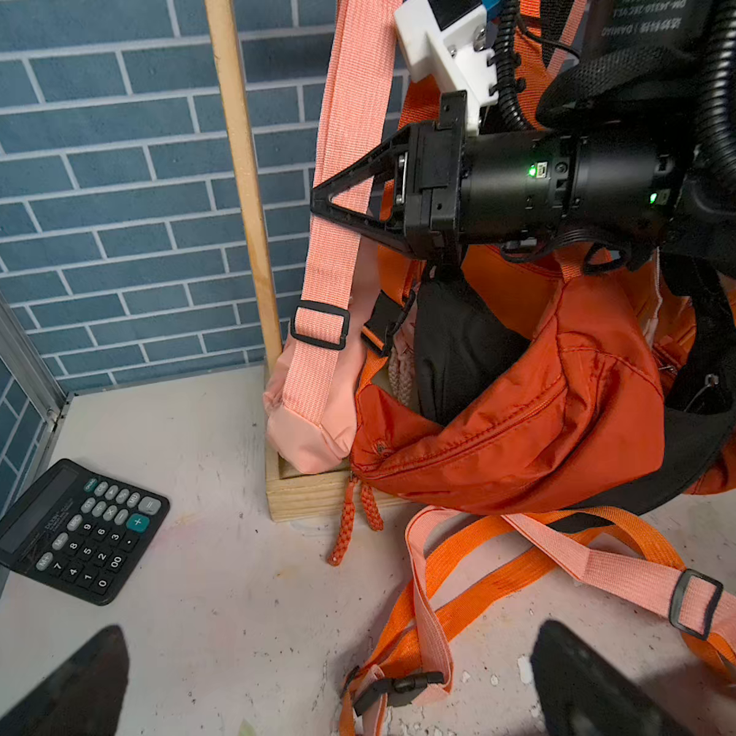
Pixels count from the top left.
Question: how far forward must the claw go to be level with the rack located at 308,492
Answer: About 28.1 cm

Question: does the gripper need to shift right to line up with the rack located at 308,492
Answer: Nope

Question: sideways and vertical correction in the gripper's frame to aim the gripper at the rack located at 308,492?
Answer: Left 2.4 cm and down 19.5 cm

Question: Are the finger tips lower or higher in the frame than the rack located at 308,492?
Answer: Lower

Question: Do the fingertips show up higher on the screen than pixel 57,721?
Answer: Yep

